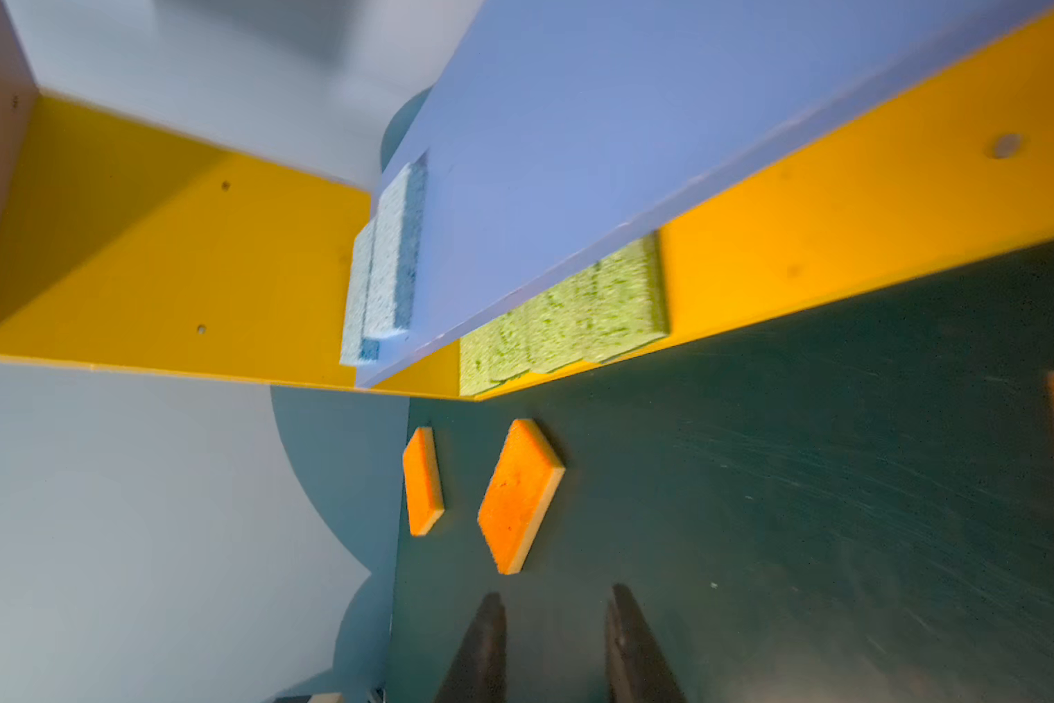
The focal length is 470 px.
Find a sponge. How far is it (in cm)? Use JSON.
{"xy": [526, 475], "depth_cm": 41.2}
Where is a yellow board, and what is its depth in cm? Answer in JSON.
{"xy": [170, 257], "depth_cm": 39.3}
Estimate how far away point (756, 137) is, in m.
0.13
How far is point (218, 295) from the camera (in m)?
0.41
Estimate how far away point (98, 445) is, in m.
0.58
